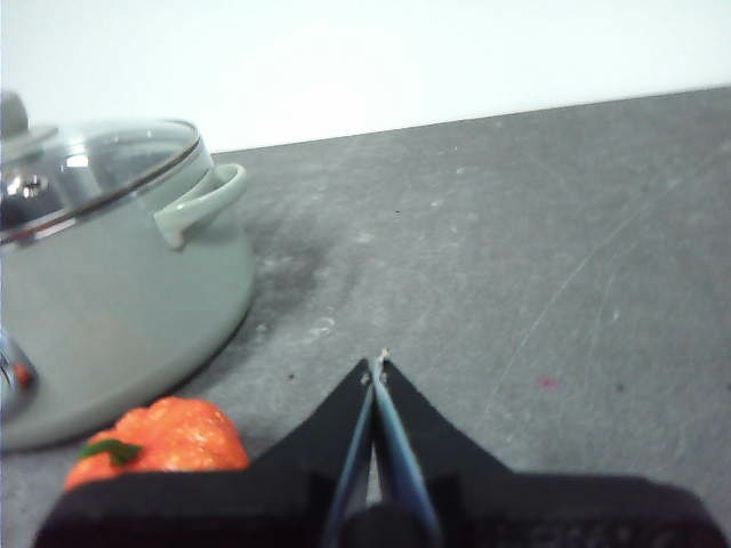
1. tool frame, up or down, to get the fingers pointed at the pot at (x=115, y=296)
down
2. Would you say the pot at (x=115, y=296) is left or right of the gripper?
left
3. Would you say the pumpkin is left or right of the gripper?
left
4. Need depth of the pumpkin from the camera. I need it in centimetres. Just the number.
23
